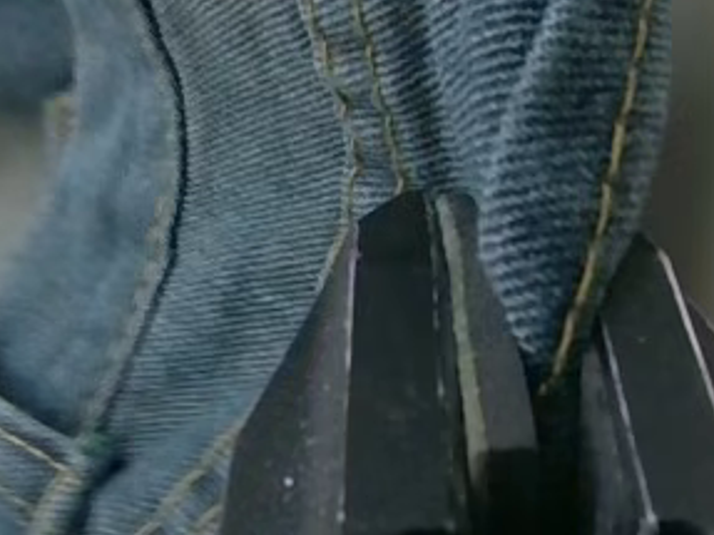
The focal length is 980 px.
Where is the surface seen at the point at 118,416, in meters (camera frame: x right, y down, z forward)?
(-0.031, 0.019, 0.134)

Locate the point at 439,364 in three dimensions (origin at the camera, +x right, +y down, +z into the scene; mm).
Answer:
(5, 6, 63)

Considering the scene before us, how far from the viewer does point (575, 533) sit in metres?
0.065

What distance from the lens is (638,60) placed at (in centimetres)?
6.8

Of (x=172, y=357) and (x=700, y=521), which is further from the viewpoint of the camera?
(x=172, y=357)

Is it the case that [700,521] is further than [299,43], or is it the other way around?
[299,43]

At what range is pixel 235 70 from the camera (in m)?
0.119

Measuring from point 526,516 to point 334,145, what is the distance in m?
0.058

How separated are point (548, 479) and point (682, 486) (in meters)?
0.011

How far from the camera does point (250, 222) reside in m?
0.123

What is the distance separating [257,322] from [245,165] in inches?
0.76

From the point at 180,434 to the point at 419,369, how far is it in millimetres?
69

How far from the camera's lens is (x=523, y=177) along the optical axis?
6.8 centimetres

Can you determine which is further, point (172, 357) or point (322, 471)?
point (172, 357)

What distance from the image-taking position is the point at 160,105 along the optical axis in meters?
0.137

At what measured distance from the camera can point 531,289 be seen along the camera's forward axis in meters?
0.067

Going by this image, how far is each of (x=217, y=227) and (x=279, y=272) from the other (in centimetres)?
1.3

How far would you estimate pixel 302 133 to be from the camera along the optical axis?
0.374 feet

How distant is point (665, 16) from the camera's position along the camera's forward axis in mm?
70

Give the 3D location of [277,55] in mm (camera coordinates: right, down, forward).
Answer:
(-9, -24, 111)
